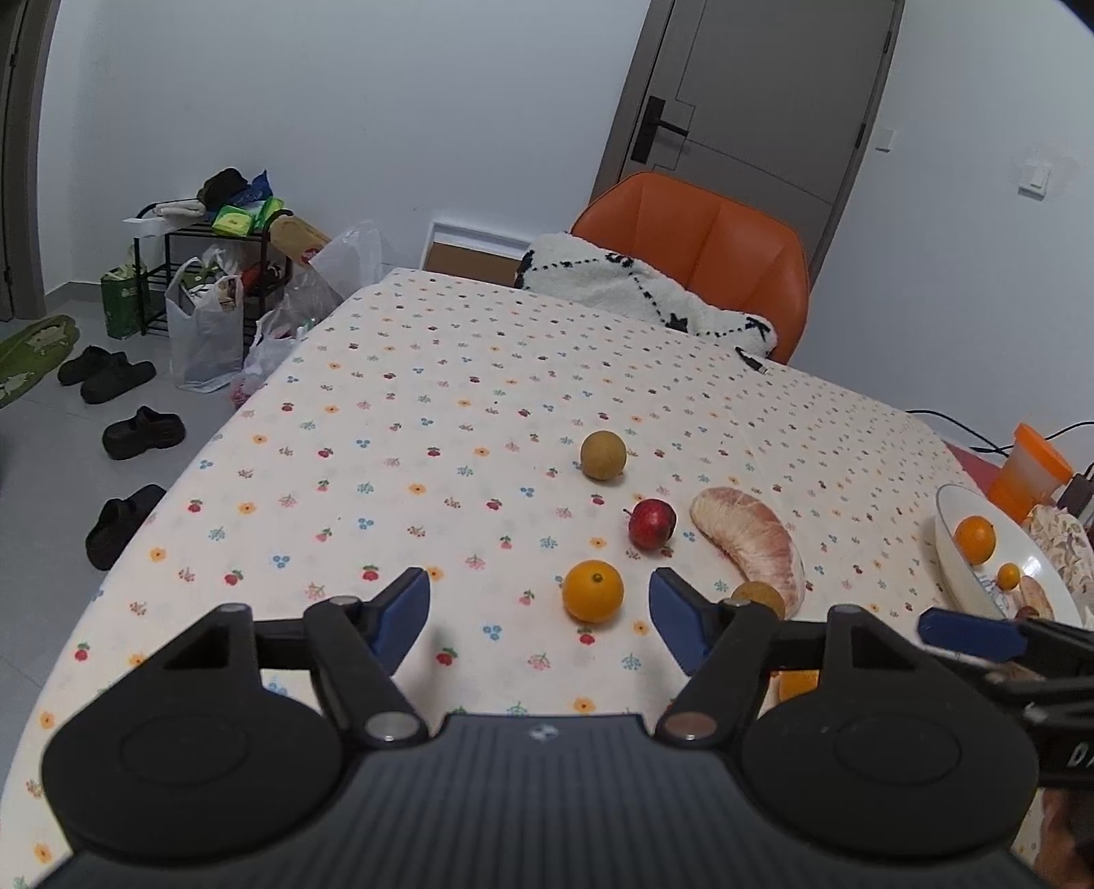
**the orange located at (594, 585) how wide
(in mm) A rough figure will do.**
24 millimetres

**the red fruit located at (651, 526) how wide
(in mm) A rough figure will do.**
22 millimetres

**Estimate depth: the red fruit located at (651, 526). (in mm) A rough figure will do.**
231 millimetres

